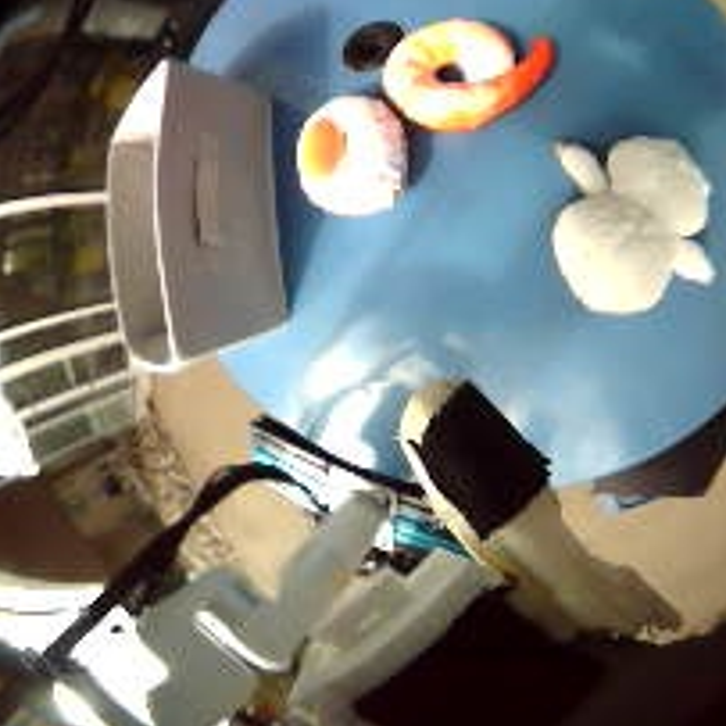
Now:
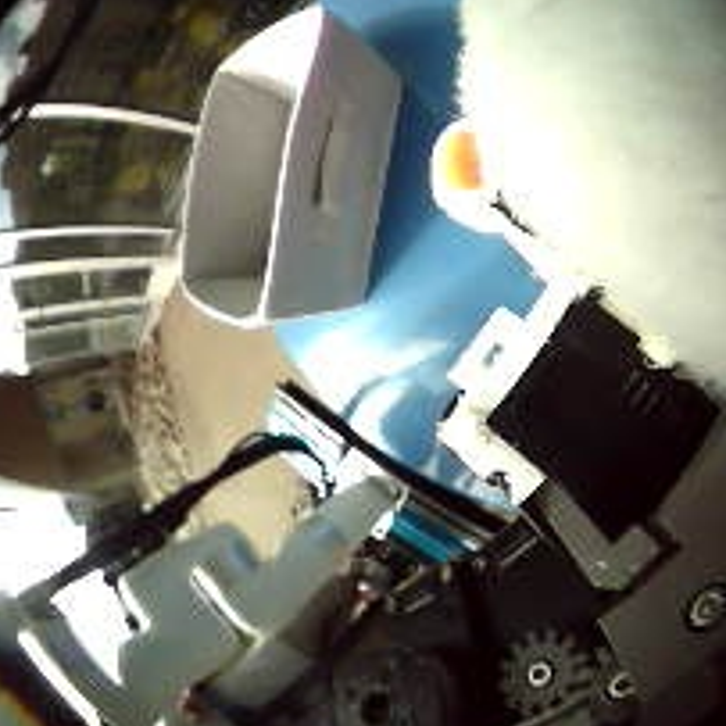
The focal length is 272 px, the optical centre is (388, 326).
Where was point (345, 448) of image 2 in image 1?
[326, 469]
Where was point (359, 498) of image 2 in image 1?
[349, 515]
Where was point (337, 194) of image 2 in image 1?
[221, 224]
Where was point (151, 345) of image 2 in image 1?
[149, 416]
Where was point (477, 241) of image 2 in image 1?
[368, 226]
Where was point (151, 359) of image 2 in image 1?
[153, 430]
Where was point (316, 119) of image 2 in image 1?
[179, 161]
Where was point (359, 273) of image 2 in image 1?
[275, 293]
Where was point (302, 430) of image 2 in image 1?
[285, 461]
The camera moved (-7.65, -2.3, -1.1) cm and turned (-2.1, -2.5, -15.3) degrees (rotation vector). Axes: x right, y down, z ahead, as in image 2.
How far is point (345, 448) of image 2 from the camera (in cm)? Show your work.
Match in image 1: (326, 469)
Lens distortion: too large to triangulate
Estimated depth ≈ 49.5 cm
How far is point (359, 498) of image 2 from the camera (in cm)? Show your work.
Match in image 1: (349, 515)
Lens distortion: too large to triangulate
Estimated depth ≈ 42.1 cm
